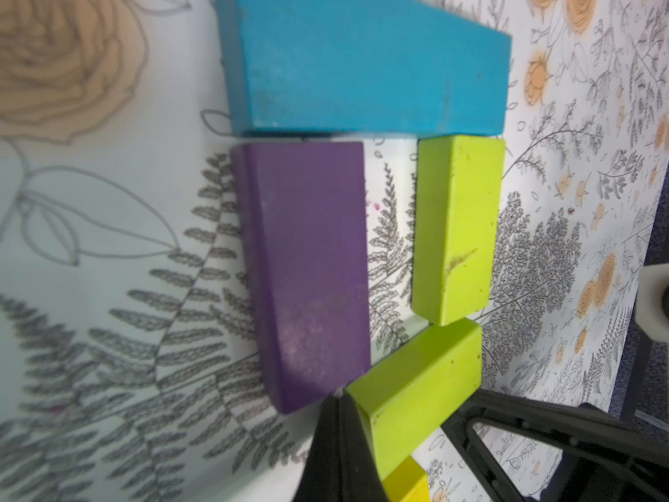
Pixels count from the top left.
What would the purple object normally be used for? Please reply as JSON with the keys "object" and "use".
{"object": "purple block", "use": "stacking and building in play"}
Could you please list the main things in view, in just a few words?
Coloured blocks, gripper fingers, patterned cloth or paper
How far is the lime green block at <454, 226> from where the picture was taken in m? Just the number.
0.092
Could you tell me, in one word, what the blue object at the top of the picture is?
Block
